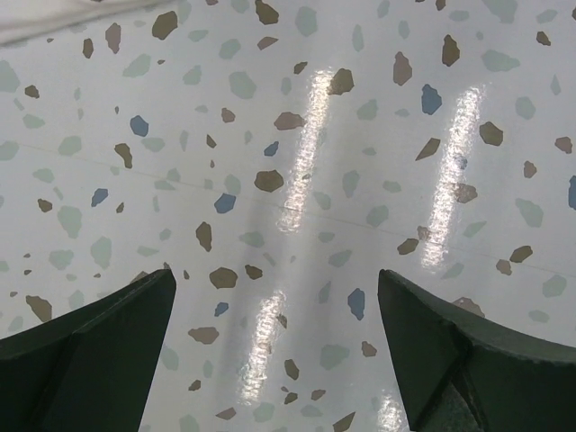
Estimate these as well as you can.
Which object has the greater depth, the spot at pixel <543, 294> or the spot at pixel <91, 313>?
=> the spot at pixel <543, 294>
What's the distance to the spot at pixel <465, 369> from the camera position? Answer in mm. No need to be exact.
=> 75 mm
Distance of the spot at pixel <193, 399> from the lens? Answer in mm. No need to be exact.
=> 235 mm
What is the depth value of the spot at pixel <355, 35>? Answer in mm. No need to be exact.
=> 222 mm
